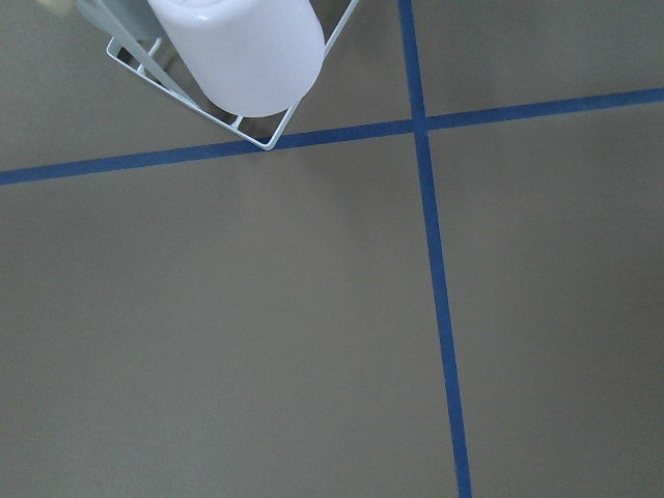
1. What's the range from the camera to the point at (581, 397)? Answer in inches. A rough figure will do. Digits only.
14
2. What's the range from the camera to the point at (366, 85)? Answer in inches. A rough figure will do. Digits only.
14
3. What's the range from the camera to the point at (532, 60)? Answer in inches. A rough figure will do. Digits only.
14
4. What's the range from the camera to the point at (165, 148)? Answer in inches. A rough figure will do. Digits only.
14
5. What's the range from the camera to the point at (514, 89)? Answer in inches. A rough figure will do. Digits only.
14
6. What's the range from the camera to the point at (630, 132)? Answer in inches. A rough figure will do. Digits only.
14
